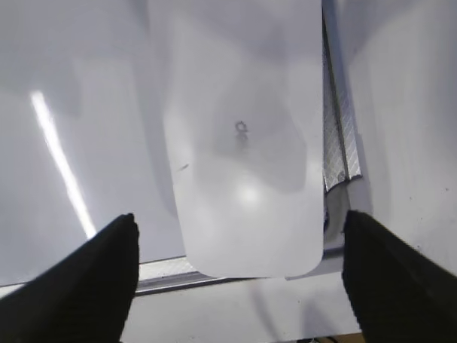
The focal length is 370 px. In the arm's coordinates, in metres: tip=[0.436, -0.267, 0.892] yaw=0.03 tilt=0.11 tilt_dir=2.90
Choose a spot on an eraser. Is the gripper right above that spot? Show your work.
Eraser: pixel (241, 127)
Going straight down, the gripper lands at: (245, 193)
Gap right in the image ≈ -0.002 m
Gap up in the image ≈ 0.028 m
Image right, in the arm's axes = (cos(yaw), sin(yaw)) = (cos(0.03), sin(0.03)) = (1.000, 0.030)
Image up, in the arm's axes = (-sin(yaw), cos(yaw)) = (-0.030, 1.000)
Move = gap right × image right + gap up × image up = -0.002 × (1.000, 0.030) + 0.028 × (-0.030, 1.000) = (-0.003, 0.028) m
Goal = tip + move = (0.436, -0.267) + (-0.003, 0.028) = (0.433, -0.239) m
Length of the move = √((-0.003)² + 0.028²) = 0.028 m
Lined up (within 0.02 m)? 0.028 ≥ 0.02, so no
